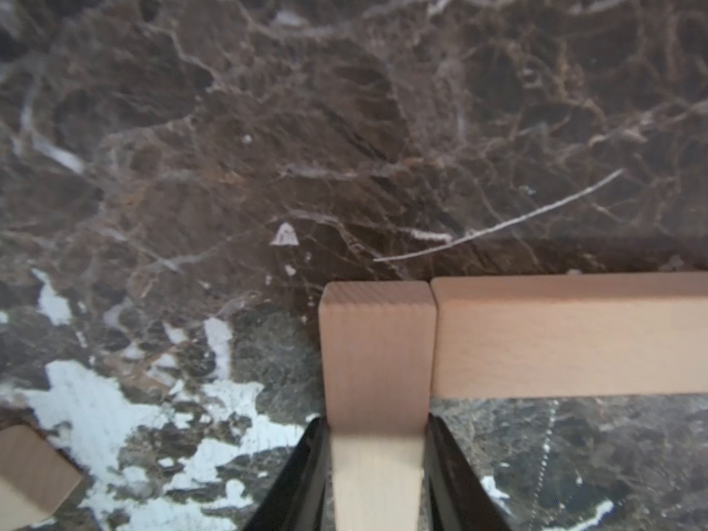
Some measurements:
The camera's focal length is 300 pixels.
Q1. Measure the sideways offset of the sixth plank at (608,338) from the jaws. I need it in mm.
A1. 59mm to the right

Q2. Identify whether the end effector should move up or down in the wrist image to point at the sixth plank at (608,338).
A2. up

